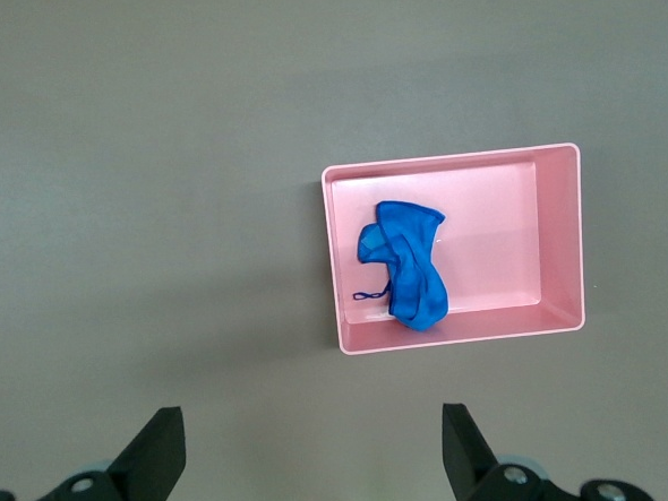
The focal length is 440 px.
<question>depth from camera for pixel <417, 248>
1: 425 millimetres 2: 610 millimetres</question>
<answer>2</answer>
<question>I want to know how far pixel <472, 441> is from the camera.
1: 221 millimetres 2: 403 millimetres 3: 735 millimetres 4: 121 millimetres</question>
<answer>4</answer>
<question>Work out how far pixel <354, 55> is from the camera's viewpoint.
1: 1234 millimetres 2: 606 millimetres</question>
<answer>2</answer>
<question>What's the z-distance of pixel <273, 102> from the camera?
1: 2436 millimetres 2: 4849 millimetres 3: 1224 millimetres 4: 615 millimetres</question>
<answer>4</answer>
